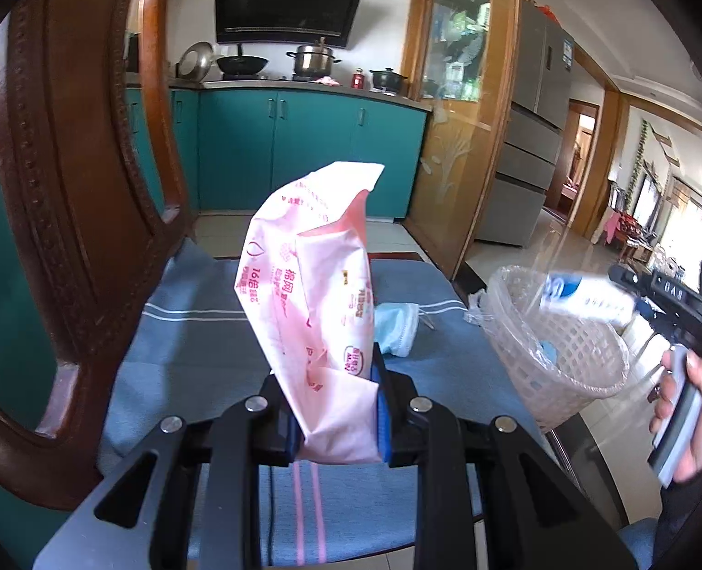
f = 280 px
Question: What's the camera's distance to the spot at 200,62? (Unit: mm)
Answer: 1027

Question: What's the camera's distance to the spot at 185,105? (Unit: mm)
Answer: 894

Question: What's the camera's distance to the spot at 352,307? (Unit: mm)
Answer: 95

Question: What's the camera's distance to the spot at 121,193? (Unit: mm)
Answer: 185

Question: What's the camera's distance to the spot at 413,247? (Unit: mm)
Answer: 1535

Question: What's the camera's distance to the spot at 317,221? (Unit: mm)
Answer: 96

